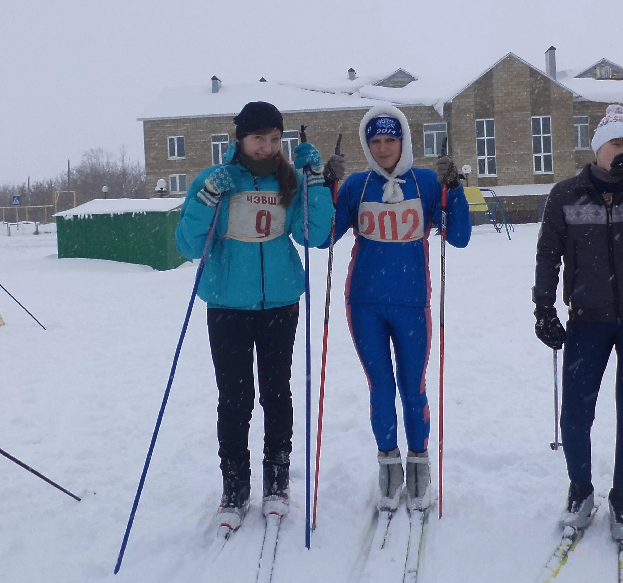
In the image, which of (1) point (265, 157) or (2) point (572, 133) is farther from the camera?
(2) point (572, 133)

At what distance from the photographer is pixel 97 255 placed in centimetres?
1562

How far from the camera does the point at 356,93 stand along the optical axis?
30498 millimetres

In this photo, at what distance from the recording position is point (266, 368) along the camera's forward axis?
2781 millimetres

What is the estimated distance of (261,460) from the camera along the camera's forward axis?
11.2 ft

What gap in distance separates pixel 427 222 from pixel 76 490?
2.25 meters

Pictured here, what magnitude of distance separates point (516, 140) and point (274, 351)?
28.6 metres

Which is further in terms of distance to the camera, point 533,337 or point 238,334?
point 533,337

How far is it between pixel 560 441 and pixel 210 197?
2.48m

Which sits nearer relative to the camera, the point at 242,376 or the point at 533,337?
the point at 242,376

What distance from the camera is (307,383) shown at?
263 cm

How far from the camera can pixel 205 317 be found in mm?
7783

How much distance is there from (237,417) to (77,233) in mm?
14474

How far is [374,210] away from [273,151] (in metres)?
0.55

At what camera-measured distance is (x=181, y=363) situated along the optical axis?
5.62 metres

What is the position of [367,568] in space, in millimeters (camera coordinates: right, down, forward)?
(219, 1084, 2371)

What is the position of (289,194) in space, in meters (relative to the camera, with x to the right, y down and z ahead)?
(-0.10, -0.45, 2.75)

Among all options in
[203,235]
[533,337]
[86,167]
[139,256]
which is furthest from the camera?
[86,167]

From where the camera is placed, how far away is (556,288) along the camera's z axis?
2374 mm

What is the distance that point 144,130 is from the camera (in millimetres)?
30225

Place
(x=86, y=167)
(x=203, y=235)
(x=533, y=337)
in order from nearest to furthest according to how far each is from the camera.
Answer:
(x=203, y=235)
(x=533, y=337)
(x=86, y=167)

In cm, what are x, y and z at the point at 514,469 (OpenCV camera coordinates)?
(107, 94, 312)

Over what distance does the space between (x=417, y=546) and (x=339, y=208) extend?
155 centimetres
